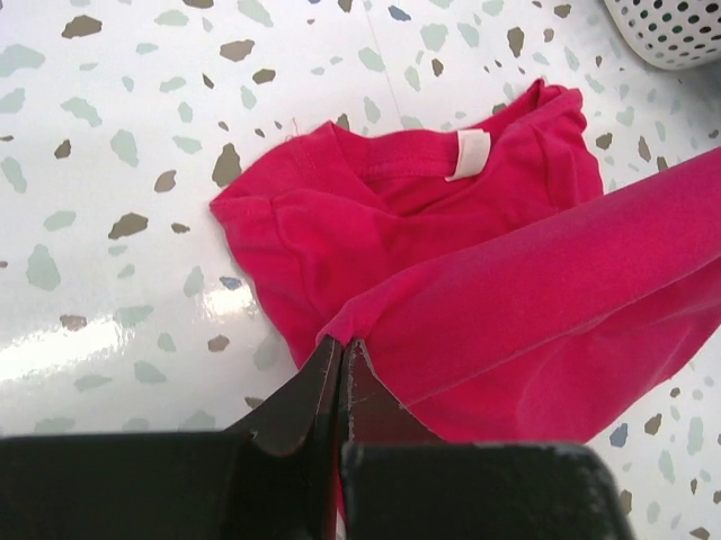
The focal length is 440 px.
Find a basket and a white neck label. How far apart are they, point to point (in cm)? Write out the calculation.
Basket: at (674, 34), depth ≈ 31.2 cm
White neck label: at (474, 141), depth ≈ 24.8 cm
Offset across the image ≈ 18.7 cm
Depth offset = 31.2 - 24.8 = 6.4 cm
Straight-line distance = √(offset across the image² + depth offset²) = √(18.7² + 6.4²) = 19.8 cm
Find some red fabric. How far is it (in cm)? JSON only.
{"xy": [519, 314], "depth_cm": 15.4}
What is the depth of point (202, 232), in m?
0.227
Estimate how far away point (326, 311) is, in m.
0.213
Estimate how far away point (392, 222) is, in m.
0.238
